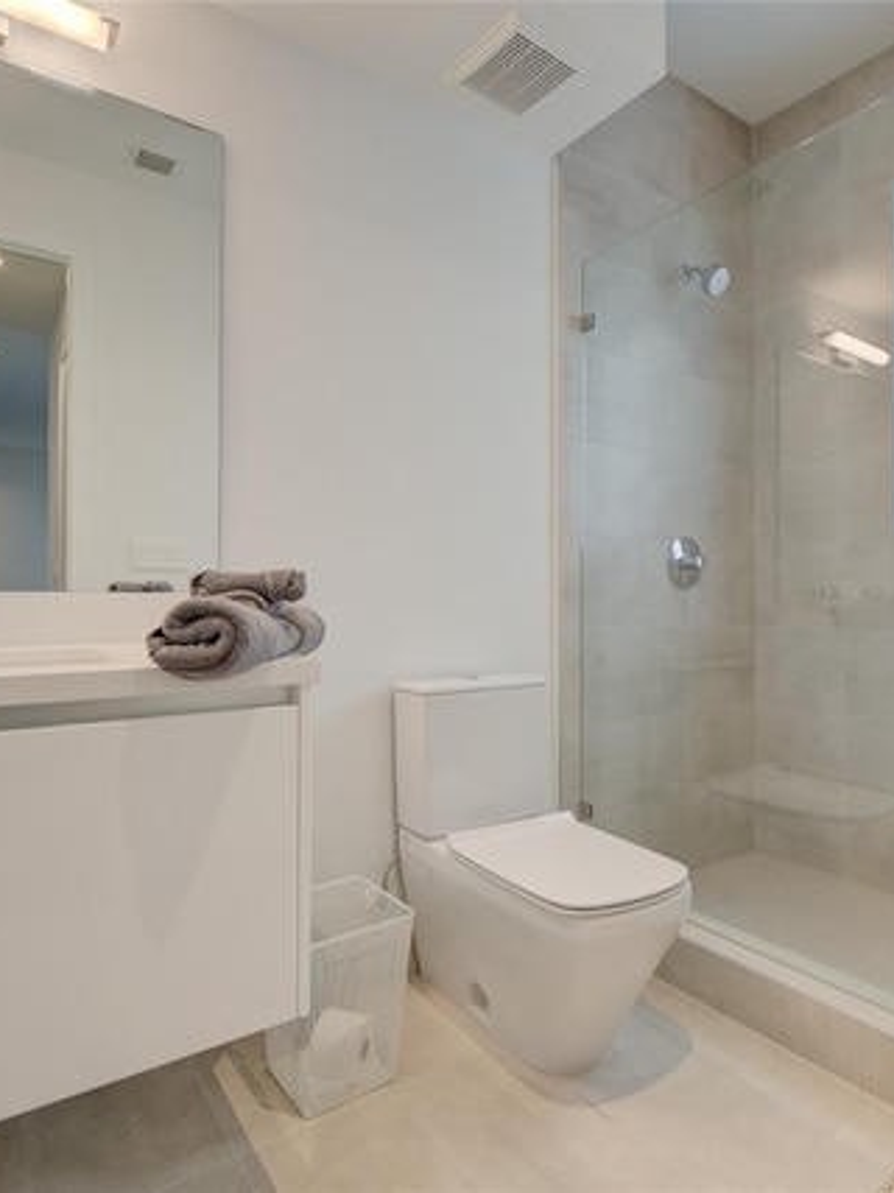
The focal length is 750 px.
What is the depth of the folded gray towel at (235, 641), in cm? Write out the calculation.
Endpoints: (146, 641), (325, 630)
Real span ≈ 23.9 cm
Span in the image = sqrt((325 - 146)^2 + (641 - 630)^2) = 179 px
Distance from the camera = focal length * real span / span in the image = 750 * 23.9 / 179 = 100.1 cm
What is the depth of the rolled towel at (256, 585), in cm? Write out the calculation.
Endpoints: (190, 587), (307, 585)
Real span ≈ 19.1 cm
Span in the image = sqrt((307 - 190)^2 + (587 - 585)^2) = 117 px
Distance from the camera = focal length * real span / span in the image = 750 * 19.1 / 117 = 122.4 cm
